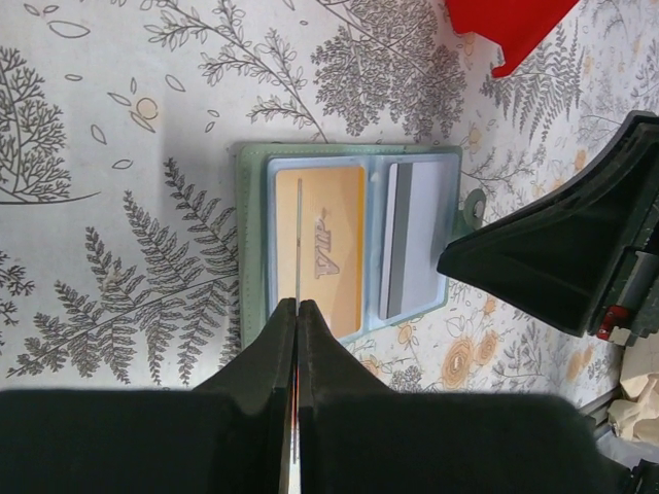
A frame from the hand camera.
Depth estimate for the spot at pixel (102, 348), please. 15.6 centimeters
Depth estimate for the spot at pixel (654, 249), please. 19.7 centimeters
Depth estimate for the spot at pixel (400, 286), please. 25.2 centimeters
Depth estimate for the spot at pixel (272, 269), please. 19.1 centimeters
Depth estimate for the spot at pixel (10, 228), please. 13.1 centimeters
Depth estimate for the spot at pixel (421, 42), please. 24.1 centimeters
